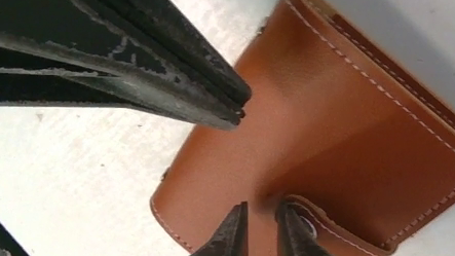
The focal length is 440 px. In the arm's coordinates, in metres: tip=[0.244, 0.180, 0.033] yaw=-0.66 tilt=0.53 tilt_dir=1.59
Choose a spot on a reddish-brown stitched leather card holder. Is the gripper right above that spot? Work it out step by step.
Reddish-brown stitched leather card holder: at (348, 143)
Spot straight below the gripper: (265, 208)
Offset right in the picture ≈ 0.026 m
Offset up in the picture ≈ 0.029 m
Picture right, in the arm's axes = (cos(yaw), sin(yaw)) = (cos(-0.66), sin(-0.66)) = (0.790, -0.613)
Picture up, in the arm's axes = (-sin(yaw), cos(yaw)) = (0.613, 0.790)
Move = offset right * picture right + offset up * picture up = 0.026 * (0.790, -0.613) + 0.029 * (0.613, 0.790) = (0.038, 0.007) m
New position = tip + move = (0.244, 0.180) + (0.038, 0.007) = (0.282, 0.187) m
Length of the move = sqrt(0.038^2 + 0.007^2) = 0.039 m
Lined up (within 0.02 m)? 0.039 >= 0.02, so no
